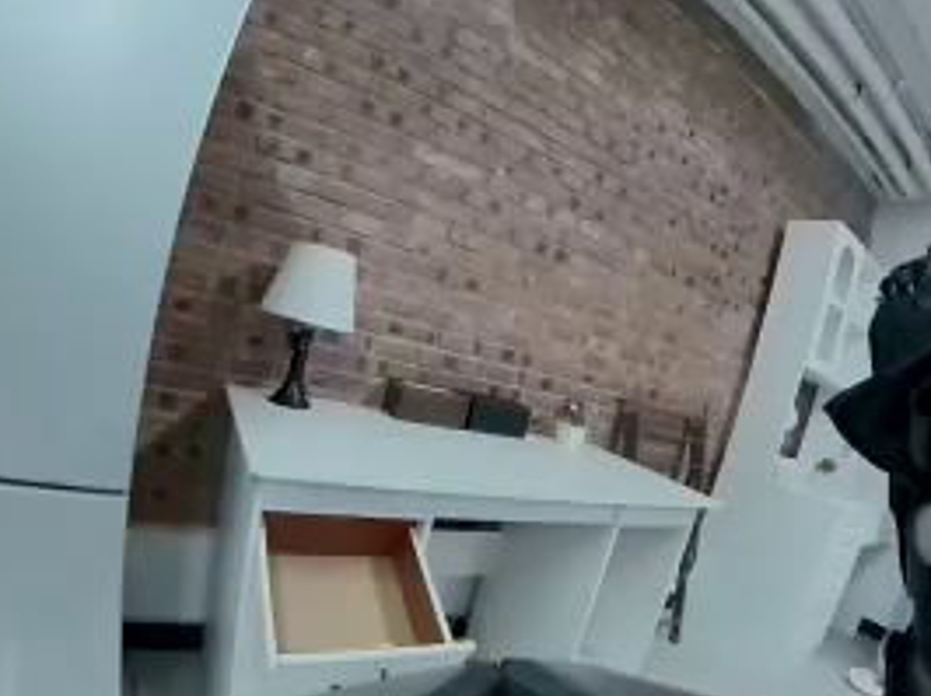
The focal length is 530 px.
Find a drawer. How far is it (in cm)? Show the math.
Pixel: (355, 613)
Opposite edges: (264, 610), (439, 610)
Span in pixels = 439 - 264 = 175 px
Actual span: about 30.1 cm
Distance = focal length * actual span / span in pixels = 530 * 30.1 / 175 = 91.2 cm
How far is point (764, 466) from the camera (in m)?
2.193
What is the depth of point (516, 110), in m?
1.426
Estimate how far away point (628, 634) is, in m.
1.535
